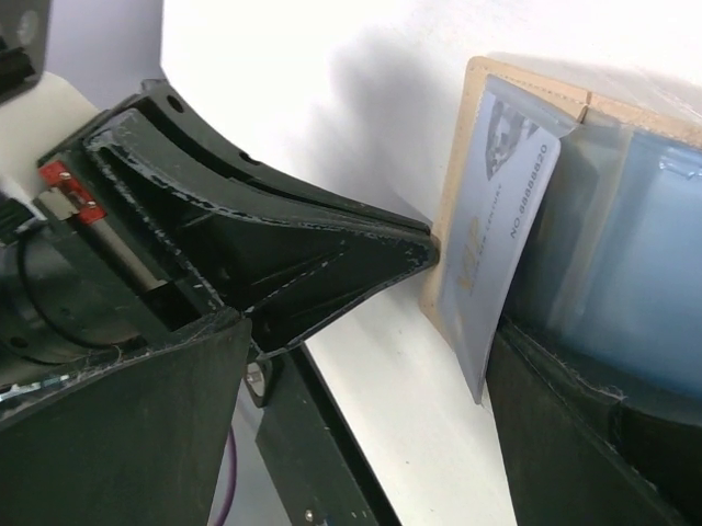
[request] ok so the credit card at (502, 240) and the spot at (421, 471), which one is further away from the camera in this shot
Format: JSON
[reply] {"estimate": "spot at (421, 471)"}
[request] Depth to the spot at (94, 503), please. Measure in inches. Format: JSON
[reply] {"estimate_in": 2.7}
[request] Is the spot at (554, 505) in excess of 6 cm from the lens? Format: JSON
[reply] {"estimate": true}
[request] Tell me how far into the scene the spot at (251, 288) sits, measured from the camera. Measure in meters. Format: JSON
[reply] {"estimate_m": 0.180}
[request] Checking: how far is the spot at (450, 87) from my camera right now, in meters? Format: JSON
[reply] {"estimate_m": 0.176}
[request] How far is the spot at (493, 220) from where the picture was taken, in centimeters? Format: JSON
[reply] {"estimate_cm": 13.9}
